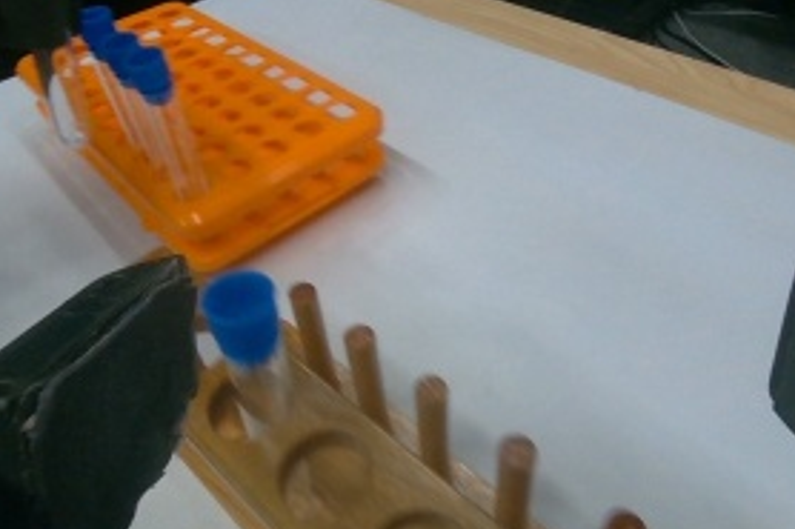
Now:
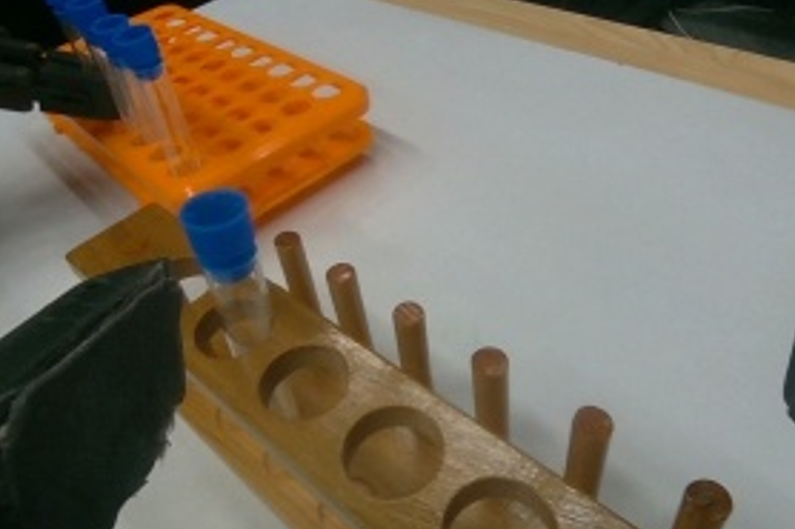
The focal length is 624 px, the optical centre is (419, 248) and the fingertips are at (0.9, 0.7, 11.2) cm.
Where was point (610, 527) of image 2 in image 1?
out of view
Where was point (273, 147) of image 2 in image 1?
[284, 172]
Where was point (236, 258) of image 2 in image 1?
[256, 347]
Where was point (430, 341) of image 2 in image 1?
[451, 413]
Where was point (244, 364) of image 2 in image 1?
[260, 449]
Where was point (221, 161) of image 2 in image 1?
[230, 185]
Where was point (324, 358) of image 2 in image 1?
[342, 444]
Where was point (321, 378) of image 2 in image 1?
[339, 462]
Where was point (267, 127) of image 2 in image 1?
[278, 146]
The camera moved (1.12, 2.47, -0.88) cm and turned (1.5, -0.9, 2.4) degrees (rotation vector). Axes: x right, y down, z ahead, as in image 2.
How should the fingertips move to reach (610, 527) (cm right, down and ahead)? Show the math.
In image 1: out of view, so can't triangulate
Depth ≈ 12.1 cm
Right of the camera = (x - centre x) * depth / focal length = (610 - 419) * 12.1 / 624 = 3.7 cm
Down from the camera = (y - centre y) * depth / focal length = (527 - 248) * 12.1 / 624 = 5.4 cm
From the fingertips = (right, down, depth) - fingertips = (3.7, 5.4, 12.1) - (0.9, 0.7, 11.2) = (2.8, 4.7, 0.9) cm
Would the fingertips close on that exact spot? no
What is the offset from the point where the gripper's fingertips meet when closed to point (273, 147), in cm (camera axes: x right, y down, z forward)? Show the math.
In image 1: (284, 172)
Lens distortion: small
Corrected for the turn = (284, 172) rotated by (-1.5, 0.9, -2.4) degrees = (292, 194)
Disparity in y = 194 - 147 = 47 px
Pixels from centre = 194 - 248 = -54 px
Depth = (focal length * move down - pixels from centre * move ahead) / disparity = (624 * 2.47 - (-54) * (-0.88)) / 47 = (1541.28 - 47.52) / 47 = 1493.76 / 47 = 31.8 cm
Right of the camera = (x - centre x) * depth / focal length = (273 - 419) * 31.8 / 624 = -7.4 cm
Down from the camera = (y - centre y) * depth / focal length = (147 - 248) * 31.8 / 624 = -5.1 cm
From the fingertips = (right, down, depth) - fingertips = (-7.4, -5.1, 31.8) - (0.9, 0.7, 11.2) = (-8.3, -5.8, 20.6) cm
Would the fingertips close on that exact spot? no
